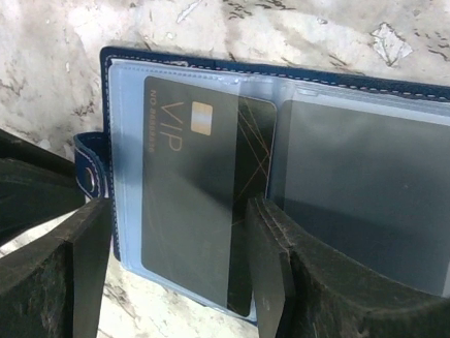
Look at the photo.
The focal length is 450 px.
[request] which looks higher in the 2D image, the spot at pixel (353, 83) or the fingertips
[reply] the spot at pixel (353, 83)
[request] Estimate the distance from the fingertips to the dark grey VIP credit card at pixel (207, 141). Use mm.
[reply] 26 mm
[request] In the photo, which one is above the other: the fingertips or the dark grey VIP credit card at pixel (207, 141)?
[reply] the dark grey VIP credit card at pixel (207, 141)
